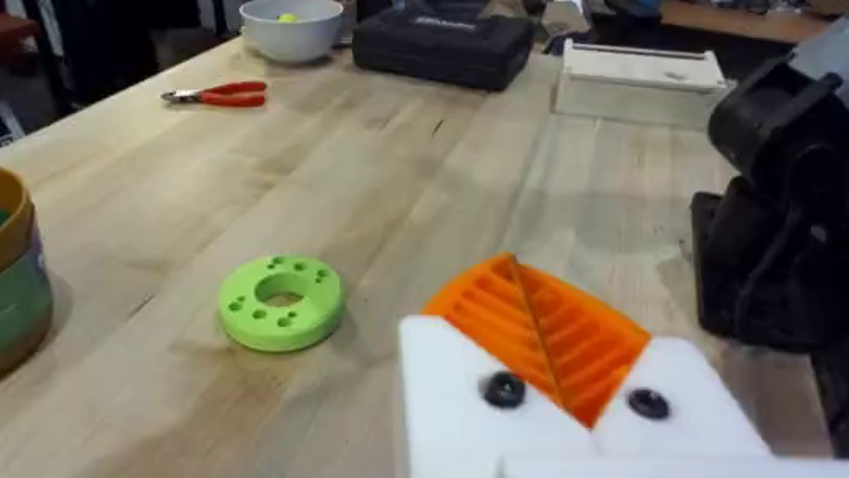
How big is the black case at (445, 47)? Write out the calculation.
True span ≈ 24.6 cm
Edges: (355, 37), (526, 57)
Span in the image = √((526 - 355)² + (57 - 37)²) = 172 px
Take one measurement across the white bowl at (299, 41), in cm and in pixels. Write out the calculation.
True span ≈ 13.4 cm
Edges: (244, 29), (338, 29)
Span in the image = 338 - 244 = 94 px
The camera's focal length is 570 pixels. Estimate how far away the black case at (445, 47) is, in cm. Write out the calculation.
Depth = focal length × true span / span in the image = 570 × 24.6 / 172 = 81.5 cm
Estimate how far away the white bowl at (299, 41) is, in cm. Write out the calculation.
Depth = focal length × true span / span in the image = 570 × 13.4 / 94 = 81.3 cm
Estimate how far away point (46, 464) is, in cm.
31.7
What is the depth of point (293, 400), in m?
0.35
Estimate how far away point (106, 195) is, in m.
0.55
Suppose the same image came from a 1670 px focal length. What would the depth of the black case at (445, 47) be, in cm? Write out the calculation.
Depth = focal length × true span / span in the image = 1670 × 24.6 / 172 = 238.8 cm
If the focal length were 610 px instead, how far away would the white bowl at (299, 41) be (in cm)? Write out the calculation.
Depth = focal length × true span / span in the image = 610 × 13.4 / 94 = 87.0 cm
